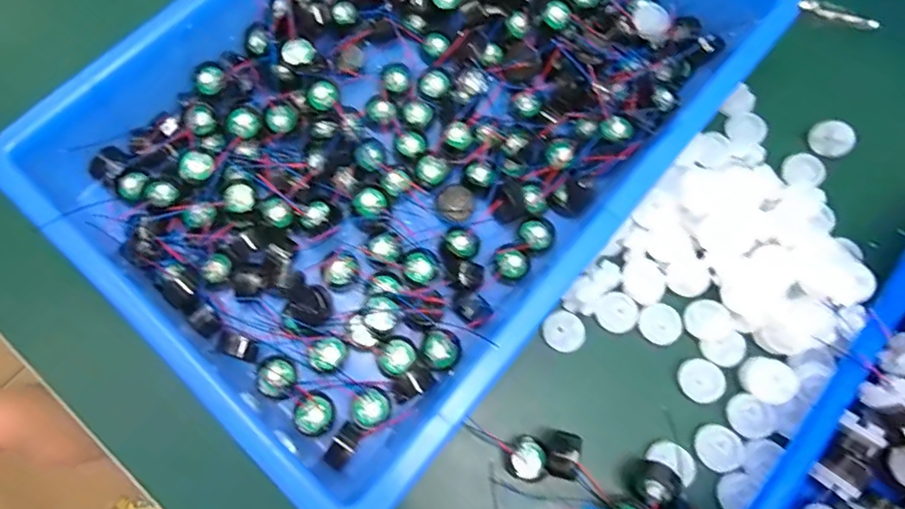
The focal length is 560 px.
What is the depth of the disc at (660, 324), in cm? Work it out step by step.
Edge pixels: (637, 323), (682, 323)
Real size: about 2.4 cm
Apparent size = 682 - 637 = 45 px
Depth = focal length * real size / apparent size = 560 * 2.4 / 45 = 29.9 cm
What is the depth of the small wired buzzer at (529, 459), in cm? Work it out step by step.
Edge pixels: (527, 434), (527, 482)
Real size: about 2.4 cm
Apparent size = 482 - 434 = 48 px
Depth = focal length * real size / apparent size = 560 * 2.4 / 48 = 28.0 cm
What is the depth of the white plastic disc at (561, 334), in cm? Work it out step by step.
Edge pixels: (541, 331), (585, 331)
Real size: about 2.4 cm
Apparent size = 585 - 541 = 44 px
Depth = focal length * real size / apparent size = 560 * 2.4 / 44 = 30.5 cm
